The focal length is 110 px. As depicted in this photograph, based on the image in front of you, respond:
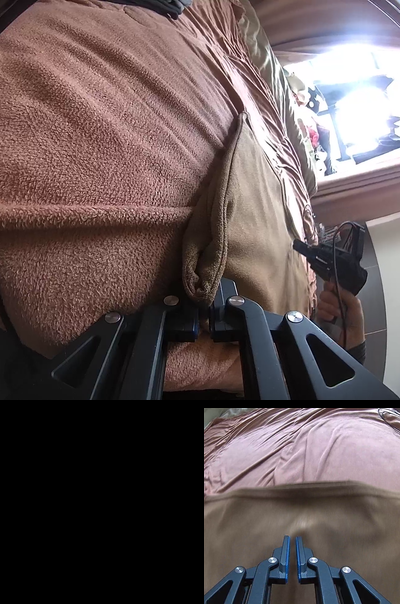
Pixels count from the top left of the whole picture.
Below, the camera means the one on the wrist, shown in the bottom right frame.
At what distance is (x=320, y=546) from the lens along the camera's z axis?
0.12 meters

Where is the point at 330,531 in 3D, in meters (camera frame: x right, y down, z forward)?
(0.034, 0.030, 0.125)

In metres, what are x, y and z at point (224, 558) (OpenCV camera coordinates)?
(-0.119, 0.080, 0.126)

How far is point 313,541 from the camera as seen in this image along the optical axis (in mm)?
124

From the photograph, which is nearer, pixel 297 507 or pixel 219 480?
pixel 297 507

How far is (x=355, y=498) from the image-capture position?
0.13m

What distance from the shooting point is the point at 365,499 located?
0.425 feet

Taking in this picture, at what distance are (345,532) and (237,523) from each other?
151 mm

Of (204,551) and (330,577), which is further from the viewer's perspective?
(204,551)

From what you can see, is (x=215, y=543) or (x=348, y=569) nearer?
(x=348, y=569)

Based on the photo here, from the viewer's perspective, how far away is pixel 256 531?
138 millimetres

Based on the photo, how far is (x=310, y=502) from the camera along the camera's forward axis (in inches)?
5.72

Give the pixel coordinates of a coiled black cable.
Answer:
(395, 421)

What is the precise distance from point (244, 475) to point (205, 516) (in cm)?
11.9

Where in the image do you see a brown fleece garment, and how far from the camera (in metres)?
(329, 516), 0.133 metres

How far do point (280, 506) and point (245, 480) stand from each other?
0.344ft

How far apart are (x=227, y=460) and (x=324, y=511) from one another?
1.022 feet

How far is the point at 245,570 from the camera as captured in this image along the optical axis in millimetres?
62

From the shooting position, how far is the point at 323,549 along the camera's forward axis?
0.12m

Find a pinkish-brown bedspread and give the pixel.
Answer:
(311, 446)
